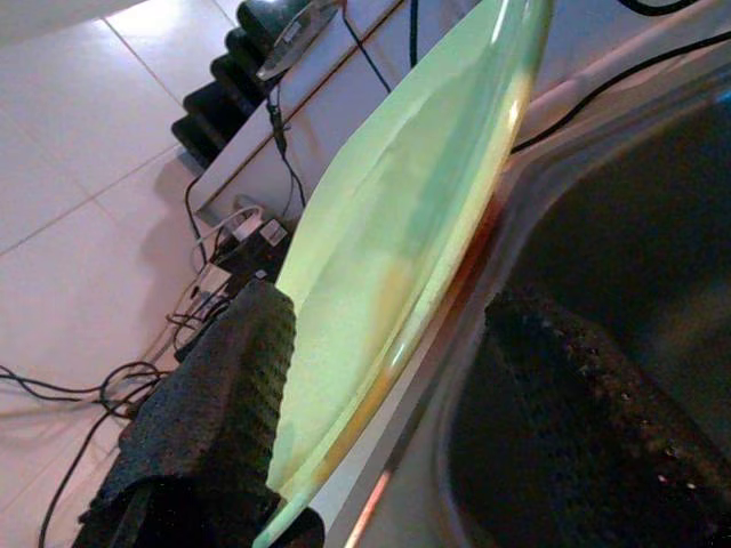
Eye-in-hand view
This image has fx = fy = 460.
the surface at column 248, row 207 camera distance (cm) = 78.0
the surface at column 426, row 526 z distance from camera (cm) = 19.5
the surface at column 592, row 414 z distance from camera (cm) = 6.8
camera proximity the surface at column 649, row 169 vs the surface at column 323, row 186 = surface at column 323, row 186
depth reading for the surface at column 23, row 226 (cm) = 67.9
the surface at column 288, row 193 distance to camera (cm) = 71.4
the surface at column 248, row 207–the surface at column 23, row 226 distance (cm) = 33.0
